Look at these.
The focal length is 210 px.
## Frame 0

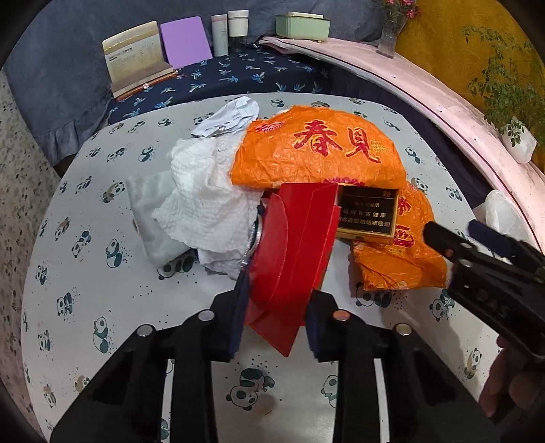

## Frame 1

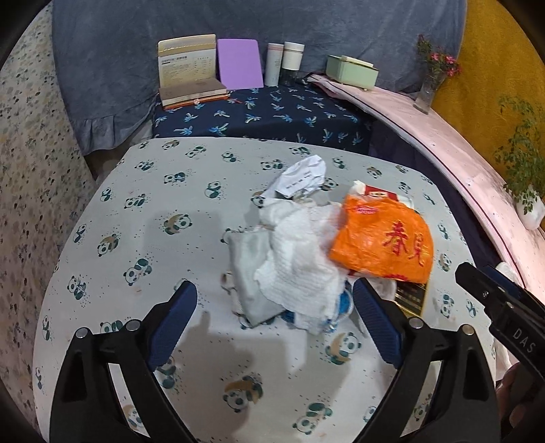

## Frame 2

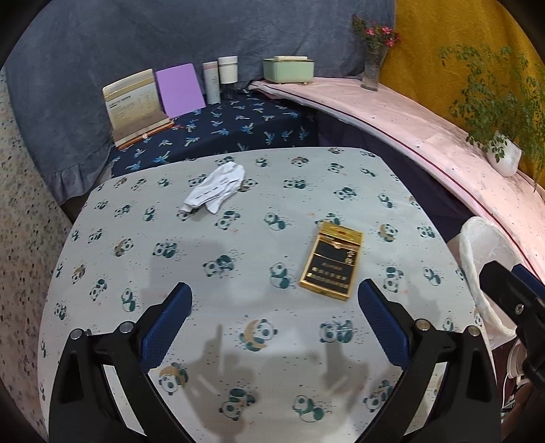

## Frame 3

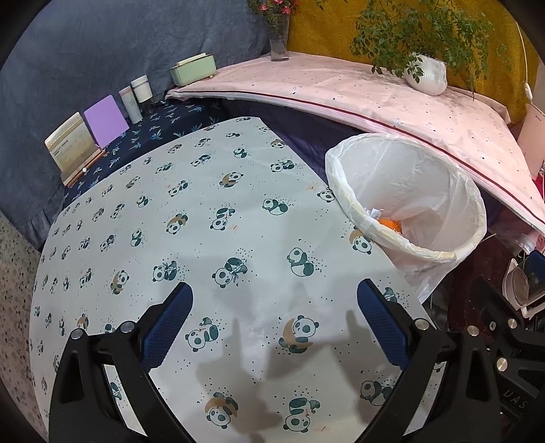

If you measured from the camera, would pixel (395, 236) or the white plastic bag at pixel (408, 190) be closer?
That would be pixel (395, 236).

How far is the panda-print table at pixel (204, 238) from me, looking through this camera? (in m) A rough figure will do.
0.24 m, roughly.

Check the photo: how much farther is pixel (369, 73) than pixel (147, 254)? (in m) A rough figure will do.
by 0.34 m

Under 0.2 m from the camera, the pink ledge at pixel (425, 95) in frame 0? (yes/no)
no

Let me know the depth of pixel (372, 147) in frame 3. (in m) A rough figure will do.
About 0.33 m from the camera.

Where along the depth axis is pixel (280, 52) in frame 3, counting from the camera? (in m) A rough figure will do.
0.84 m, roughly.

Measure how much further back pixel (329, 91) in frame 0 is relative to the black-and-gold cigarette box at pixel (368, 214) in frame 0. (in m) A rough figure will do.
Looks like 0.50 m.

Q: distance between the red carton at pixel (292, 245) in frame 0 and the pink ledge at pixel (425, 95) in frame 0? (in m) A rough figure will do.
Close to 0.53 m.

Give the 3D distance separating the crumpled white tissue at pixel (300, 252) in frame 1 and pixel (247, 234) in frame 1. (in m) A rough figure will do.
Approximately 0.05 m.

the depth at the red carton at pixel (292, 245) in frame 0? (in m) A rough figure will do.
It's 0.10 m away.

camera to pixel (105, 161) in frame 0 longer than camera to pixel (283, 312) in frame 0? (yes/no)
yes

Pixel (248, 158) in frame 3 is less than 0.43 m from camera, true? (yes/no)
yes

